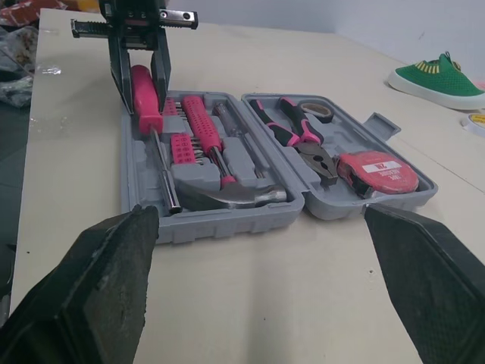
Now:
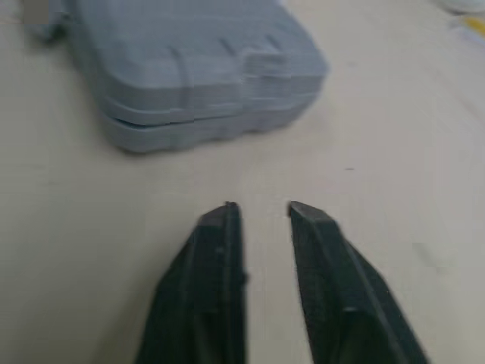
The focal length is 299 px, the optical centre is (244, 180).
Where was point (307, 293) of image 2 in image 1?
on the gripper
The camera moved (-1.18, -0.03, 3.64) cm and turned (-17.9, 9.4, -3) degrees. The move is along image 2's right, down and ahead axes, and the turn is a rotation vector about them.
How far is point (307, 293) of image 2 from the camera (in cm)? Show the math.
In image 1: it moves with the camera, so can't triangulate
Depth ≈ 7.5 cm
